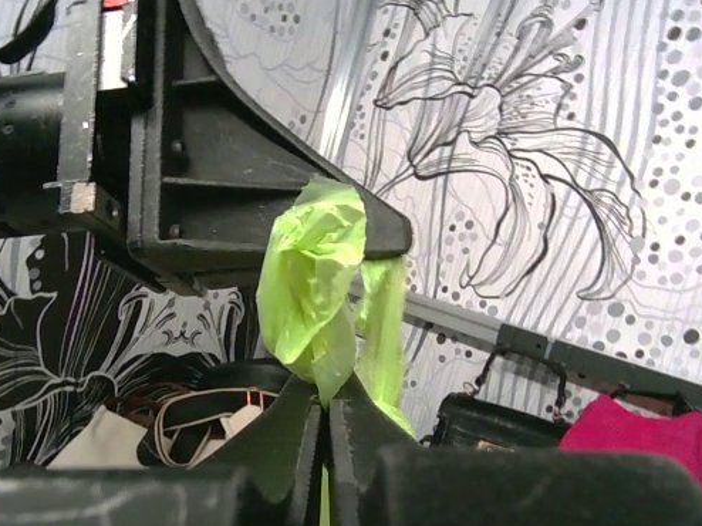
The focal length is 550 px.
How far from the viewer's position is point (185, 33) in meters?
0.187

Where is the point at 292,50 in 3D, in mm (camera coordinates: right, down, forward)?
(-88, -314, 836)

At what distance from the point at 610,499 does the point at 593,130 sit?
29.05 inches

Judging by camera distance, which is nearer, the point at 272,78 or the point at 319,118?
the point at 272,78

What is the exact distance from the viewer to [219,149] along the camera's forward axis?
0.603ft

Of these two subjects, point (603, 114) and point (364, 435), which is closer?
point (364, 435)

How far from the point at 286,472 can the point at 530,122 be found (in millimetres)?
741

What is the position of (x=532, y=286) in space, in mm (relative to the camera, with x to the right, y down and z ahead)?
(231, 31, 717)

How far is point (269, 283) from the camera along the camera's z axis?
11.3 centimetres

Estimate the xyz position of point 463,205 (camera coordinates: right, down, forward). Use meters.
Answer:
(0.156, -0.079, 0.784)

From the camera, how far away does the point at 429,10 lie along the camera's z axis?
849 millimetres

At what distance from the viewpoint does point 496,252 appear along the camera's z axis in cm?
74.9

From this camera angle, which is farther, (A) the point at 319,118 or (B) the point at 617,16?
(A) the point at 319,118

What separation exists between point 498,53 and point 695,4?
225 mm

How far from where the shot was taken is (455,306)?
0.766 m

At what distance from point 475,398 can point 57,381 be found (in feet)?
1.749

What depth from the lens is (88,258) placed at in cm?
67.2

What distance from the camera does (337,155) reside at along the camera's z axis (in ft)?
2.998

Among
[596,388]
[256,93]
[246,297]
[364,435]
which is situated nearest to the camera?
[364,435]

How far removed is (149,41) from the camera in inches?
6.84

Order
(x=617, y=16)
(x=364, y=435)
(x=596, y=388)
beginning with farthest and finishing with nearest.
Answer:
1. (x=617, y=16)
2. (x=596, y=388)
3. (x=364, y=435)

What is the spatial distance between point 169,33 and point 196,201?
55mm

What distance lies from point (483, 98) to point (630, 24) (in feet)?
0.613
